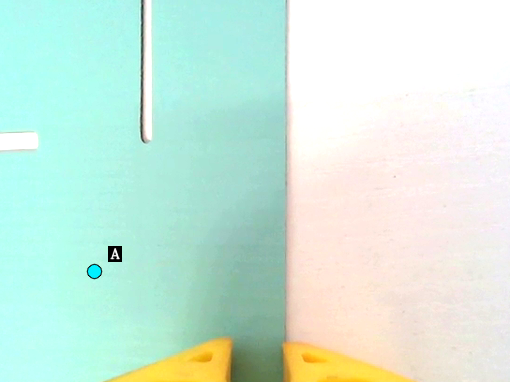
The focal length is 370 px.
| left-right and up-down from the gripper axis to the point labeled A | Left 0.040 meters and up 0.021 meters |
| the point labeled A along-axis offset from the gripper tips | 0.006 meters |
